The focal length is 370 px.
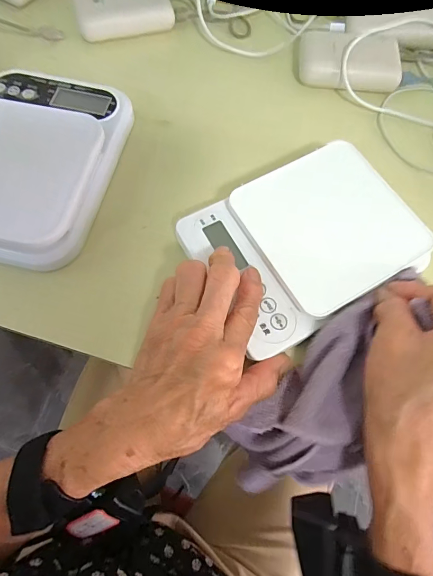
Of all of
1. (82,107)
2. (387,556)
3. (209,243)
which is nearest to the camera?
(387,556)

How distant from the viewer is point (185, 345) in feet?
0.780

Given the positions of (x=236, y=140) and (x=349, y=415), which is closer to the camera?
(x=349, y=415)

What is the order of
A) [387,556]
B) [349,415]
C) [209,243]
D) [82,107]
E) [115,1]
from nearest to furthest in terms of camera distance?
[387,556]
[349,415]
[209,243]
[82,107]
[115,1]

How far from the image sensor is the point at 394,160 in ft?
1.213

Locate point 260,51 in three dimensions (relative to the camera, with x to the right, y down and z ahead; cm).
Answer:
(4.9, -26.3, 41.3)

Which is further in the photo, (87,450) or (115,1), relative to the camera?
(115,1)

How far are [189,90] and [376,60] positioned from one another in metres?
0.193

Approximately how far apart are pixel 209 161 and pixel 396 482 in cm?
29.6

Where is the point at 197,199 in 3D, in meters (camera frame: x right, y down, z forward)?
(-0.018, -0.083, 0.348)

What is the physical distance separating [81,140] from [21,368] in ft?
2.908

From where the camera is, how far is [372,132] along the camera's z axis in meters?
0.376

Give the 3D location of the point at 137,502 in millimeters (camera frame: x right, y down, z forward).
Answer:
(-61, 165, 286)

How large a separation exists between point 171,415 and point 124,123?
275 mm

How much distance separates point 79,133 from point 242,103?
6.55 inches

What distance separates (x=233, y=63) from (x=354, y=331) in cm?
31.9

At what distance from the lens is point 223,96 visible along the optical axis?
0.385 meters

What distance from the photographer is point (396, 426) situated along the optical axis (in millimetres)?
216

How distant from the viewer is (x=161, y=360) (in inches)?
9.74

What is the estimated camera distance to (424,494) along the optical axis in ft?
0.702

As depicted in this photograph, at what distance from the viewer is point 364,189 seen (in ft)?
1.021

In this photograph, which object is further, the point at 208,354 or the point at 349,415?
the point at 349,415

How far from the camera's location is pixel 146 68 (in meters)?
0.402
